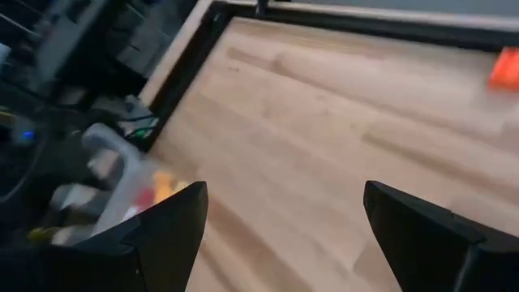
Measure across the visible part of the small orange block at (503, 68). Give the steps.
True size: about 4.0 cm
Edges: (503, 49), (503, 88)
Apparent size = 88 - 49 = 39 px
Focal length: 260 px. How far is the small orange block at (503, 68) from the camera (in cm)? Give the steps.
Distance from the camera = focal length * true size / apparent size = 260 * 4.0 / 39 = 26.7 cm
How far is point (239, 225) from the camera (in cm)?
38.4
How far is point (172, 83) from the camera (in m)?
0.611
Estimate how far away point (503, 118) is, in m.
0.254
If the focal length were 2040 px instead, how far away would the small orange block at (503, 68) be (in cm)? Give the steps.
Distance from the camera = focal length * true size / apparent size = 2040 * 4.0 / 39 = 209.2 cm
